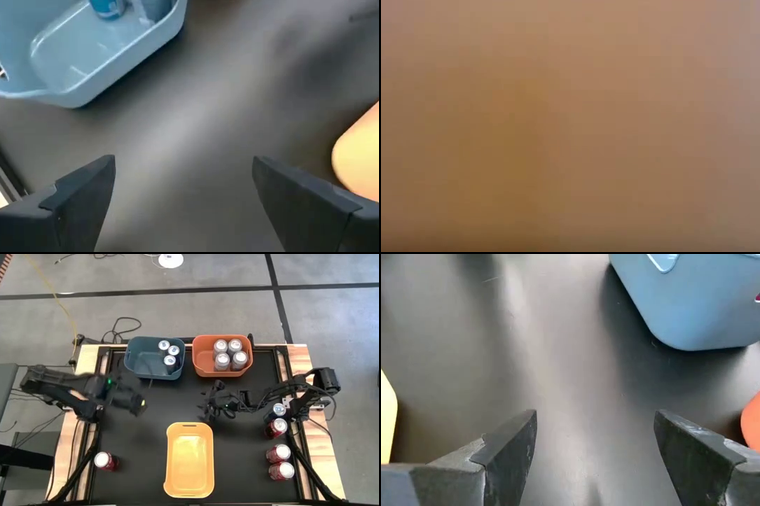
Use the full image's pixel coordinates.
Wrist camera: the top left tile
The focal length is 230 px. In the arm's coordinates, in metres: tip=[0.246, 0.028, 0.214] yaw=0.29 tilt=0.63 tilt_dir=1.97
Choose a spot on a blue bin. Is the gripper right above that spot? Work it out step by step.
Blue bin: at (75, 53)
Spot straight below the gripper: (184, 183)
Offset right in the picture ≈ -0.166 m
Offset up in the picture ≈ 0.201 m
Picture right, in the arm's axes = (cos(yaw), sin(yaw)) = (cos(0.29), sin(0.29)) = (0.958, 0.286)
Picture up, in the arm's axes = (-sin(yaw), cos(yaw)) = (-0.286, 0.958)
Move = offset right * picture right + offset up * picture up = -0.166 * (0.958, 0.286) + 0.201 * (-0.286, 0.958) = (-0.217, 0.145) m
New position = tip + move = (0.246, 0.028) + (-0.217, 0.145) = (0.029, 0.173) m
Length of the move = sqrt((-0.217)^2 + 0.145^2) = 0.261 m
Lined up (within 0.02 m)? 0.261 >= 0.02, so no
